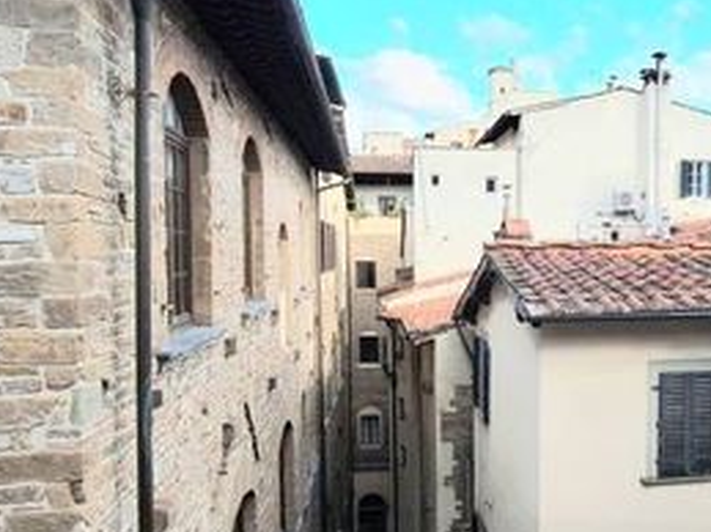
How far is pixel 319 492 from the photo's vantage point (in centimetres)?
1492

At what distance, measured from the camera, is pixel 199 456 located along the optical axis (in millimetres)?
5829

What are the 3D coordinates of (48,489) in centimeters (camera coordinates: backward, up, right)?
(-384, -100, -129)

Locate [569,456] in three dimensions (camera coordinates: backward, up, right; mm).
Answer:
(-7175, -1804, 2042)

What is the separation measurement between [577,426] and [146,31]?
490 cm

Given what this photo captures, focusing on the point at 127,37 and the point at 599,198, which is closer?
the point at 127,37

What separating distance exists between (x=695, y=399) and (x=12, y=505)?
226 inches

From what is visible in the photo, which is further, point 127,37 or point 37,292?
point 127,37

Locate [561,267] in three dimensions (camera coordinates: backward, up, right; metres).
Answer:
(-8.19, -0.02, 2.23)

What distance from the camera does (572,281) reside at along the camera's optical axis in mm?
7657

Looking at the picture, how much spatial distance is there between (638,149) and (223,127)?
629 inches

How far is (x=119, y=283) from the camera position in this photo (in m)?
4.33

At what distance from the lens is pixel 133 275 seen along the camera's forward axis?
451cm

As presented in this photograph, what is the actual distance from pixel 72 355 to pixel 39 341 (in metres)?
0.14

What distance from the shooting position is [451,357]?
40.8 ft

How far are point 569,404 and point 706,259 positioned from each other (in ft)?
8.25

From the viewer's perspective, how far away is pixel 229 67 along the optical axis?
23.6 feet

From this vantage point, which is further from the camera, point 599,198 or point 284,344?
point 599,198

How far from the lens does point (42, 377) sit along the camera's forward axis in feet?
12.6

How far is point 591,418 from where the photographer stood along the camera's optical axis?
23.5ft

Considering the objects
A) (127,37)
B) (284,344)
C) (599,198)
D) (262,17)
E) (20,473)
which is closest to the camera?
(20,473)

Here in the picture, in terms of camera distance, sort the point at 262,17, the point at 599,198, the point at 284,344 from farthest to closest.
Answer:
1. the point at 599,198
2. the point at 284,344
3. the point at 262,17

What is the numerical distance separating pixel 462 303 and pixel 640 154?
32.2 ft
